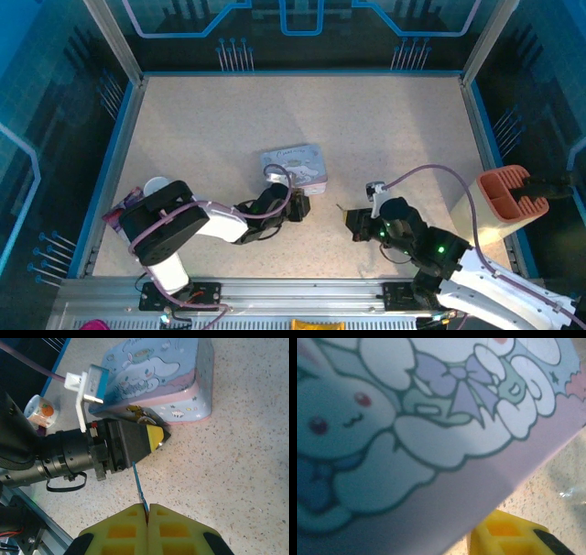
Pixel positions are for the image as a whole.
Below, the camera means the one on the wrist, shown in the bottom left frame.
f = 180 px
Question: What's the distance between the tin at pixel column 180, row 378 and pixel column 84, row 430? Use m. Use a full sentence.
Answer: Measured point to point, the tin at pixel column 180, row 378 and pixel column 84, row 430 are 0.119m apart.

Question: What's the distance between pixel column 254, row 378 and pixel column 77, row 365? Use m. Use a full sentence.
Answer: Measured point to point, pixel column 254, row 378 and pixel column 77, row 365 are 0.519m apart.

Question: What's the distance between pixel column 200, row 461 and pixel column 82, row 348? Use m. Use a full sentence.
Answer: Measured point to point, pixel column 200, row 461 and pixel column 82, row 348 are 0.569m apart.

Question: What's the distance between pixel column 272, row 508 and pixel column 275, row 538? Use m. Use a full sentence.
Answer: Measured point to point, pixel column 272, row 508 and pixel column 275, row 538 are 0.026m apart.

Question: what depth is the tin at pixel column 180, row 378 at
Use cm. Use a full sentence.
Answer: The distance from the camera to the tin at pixel column 180, row 378 is 19.0cm.

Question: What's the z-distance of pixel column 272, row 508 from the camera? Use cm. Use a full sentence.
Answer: From the viewpoint of this photo, pixel column 272, row 508 is 17.0cm away.

